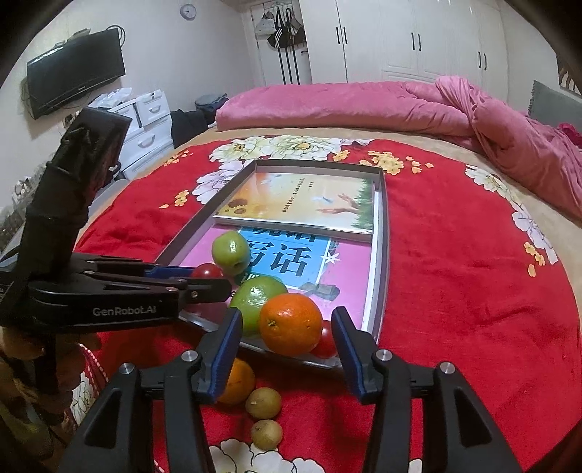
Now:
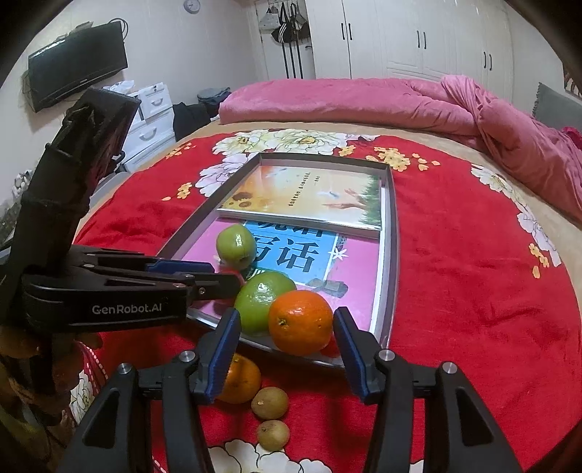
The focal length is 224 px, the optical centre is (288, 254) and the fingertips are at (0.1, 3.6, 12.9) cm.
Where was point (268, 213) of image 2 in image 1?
[263, 219]
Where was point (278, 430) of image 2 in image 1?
[271, 430]
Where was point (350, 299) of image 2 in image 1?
[342, 301]
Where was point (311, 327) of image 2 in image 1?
[300, 328]
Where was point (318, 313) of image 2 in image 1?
[306, 314]
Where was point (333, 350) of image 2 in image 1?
[324, 351]
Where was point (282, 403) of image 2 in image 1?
[275, 403]
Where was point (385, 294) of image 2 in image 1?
[377, 296]
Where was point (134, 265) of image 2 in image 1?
[132, 271]
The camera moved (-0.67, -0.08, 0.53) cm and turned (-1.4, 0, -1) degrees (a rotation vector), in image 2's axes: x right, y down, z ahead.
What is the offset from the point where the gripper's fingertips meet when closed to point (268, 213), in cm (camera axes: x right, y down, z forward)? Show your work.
In image 1: (263, 219)
Lens distortion: small
With the camera's turn undone = (263, 219) rotated by (1.4, 0, 1) degrees = (264, 213)
Parallax in x = 264 − 268 = -4 px, too small to triangulate
Depth ≈ 26.1 cm
Right of the camera = (x − centre x) × depth / focal length = (268 − 288) × 26.1 / 224 = -2.3 cm
Down from the camera = (y − centre y) × depth / focal length = (213 − 254) × 26.1 / 224 = -4.8 cm
From the fingertips = (right, down, depth) − fingertips = (-2.3, -4.8, 26.1) − (0.1, 3.6, 12.9) = (-2.4, -8.4, 13.2) cm
Would closing now pinch that exact spot? no
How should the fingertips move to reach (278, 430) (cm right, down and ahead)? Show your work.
In image 1: (271, 430)
Lens distortion: too large to triangulate
Depth ≈ 11.2 cm
Right of the camera ≈ -0.7 cm
Down from the camera ≈ 11.5 cm
From the fingertips = (right, down, depth) − fingertips = (-0.7, 11.5, 11.2) − (0.1, 3.6, 12.9) = (-0.8, 7.9, -1.7) cm
Would closing now pinch that exact spot? no
